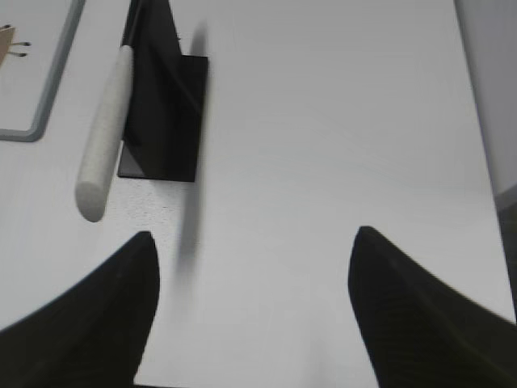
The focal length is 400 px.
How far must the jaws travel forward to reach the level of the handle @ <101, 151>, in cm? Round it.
14 centimetres
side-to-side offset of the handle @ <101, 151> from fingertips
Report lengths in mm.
left: 95 millimetres
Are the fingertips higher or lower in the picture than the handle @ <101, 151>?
lower
